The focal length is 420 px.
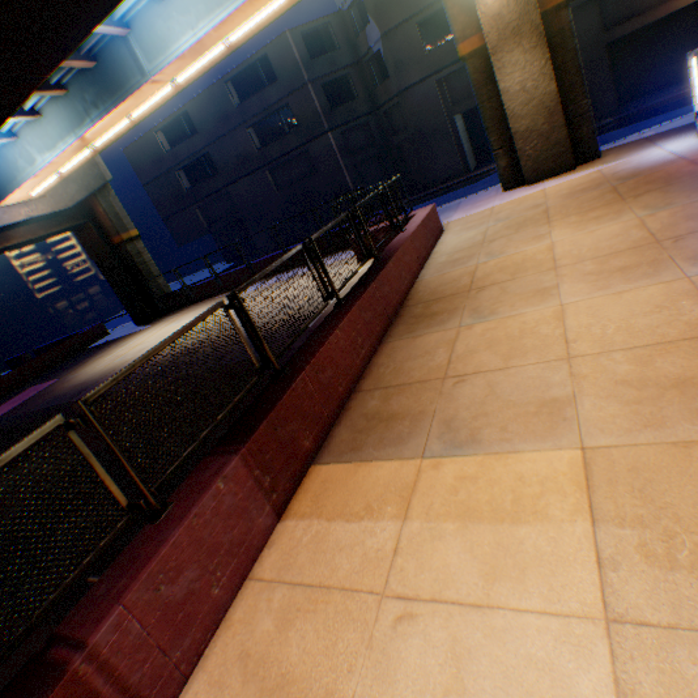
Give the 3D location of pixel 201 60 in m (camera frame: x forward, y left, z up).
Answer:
(12.24, 4.49, 8.83)

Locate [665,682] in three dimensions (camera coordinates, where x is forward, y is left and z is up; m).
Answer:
(2.32, -1.65, -1.74)

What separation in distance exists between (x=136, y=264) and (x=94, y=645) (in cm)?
2349

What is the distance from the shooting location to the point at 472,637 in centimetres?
288

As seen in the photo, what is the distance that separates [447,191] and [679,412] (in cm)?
2200

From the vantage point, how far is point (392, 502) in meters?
4.19

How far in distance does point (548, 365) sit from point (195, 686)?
4.64m

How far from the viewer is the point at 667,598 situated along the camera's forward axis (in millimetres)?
2627

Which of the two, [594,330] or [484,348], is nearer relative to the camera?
[594,330]

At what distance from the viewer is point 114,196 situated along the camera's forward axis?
22.3 meters

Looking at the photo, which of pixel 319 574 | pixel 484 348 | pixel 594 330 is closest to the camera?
pixel 319 574

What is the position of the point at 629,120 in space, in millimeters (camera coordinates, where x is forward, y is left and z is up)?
(19098, -13006, 10620)

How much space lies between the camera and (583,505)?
3353mm

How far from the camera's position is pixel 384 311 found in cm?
814

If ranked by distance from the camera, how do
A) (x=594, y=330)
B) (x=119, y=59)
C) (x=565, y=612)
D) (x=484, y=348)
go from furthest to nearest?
1. (x=119, y=59)
2. (x=484, y=348)
3. (x=594, y=330)
4. (x=565, y=612)

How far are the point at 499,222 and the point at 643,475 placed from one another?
31.1 feet

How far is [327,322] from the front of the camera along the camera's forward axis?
22.6ft

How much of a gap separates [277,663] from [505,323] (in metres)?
5.07

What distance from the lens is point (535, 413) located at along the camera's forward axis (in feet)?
14.6

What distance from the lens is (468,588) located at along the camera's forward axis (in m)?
3.17

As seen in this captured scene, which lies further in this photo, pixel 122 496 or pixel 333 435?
pixel 333 435

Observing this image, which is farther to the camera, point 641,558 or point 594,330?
point 594,330

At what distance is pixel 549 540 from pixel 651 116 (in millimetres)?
21789
